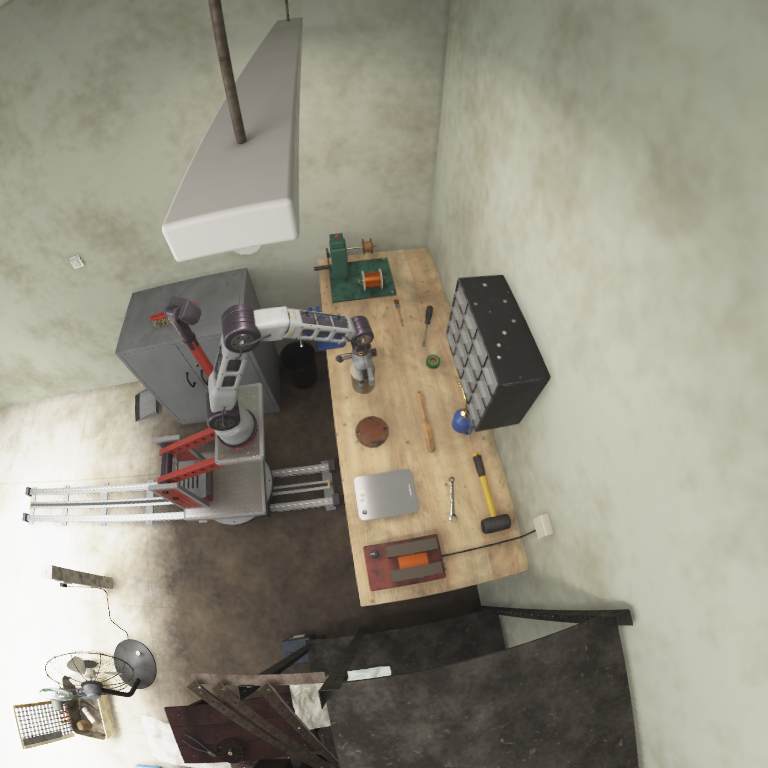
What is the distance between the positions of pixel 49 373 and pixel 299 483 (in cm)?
229.1

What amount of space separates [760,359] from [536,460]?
842 mm

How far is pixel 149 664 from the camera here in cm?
163.0

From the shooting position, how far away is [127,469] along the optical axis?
2.306 meters

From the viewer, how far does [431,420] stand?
5.068ft

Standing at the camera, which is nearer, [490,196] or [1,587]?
[490,196]

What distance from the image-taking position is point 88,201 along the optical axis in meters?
1.371

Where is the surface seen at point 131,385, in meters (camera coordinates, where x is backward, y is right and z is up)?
(-2.657, -2.016, -0.012)

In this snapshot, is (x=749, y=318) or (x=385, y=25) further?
(x=385, y=25)

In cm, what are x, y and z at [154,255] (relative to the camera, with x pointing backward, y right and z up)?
(-177.6, -124.3, 69.6)

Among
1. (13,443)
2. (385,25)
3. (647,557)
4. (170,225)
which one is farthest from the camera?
(13,443)

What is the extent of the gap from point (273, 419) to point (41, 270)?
181.7cm

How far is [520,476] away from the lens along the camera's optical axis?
1287 millimetres

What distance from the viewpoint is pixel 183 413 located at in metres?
2.355

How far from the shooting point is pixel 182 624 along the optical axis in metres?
1.812

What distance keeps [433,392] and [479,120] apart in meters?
1.076

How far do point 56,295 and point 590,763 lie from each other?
3149 millimetres

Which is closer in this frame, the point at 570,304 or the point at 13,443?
the point at 570,304

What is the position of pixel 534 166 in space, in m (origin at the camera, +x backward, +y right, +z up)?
(-0.853, 0.393, 0.567)

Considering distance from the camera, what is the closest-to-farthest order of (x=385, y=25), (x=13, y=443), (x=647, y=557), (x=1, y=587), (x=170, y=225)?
1. (x=170, y=225)
2. (x=647, y=557)
3. (x=385, y=25)
4. (x=1, y=587)
5. (x=13, y=443)

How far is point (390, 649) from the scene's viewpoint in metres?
1.493

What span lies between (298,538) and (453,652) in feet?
3.617

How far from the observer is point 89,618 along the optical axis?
173.6 centimetres
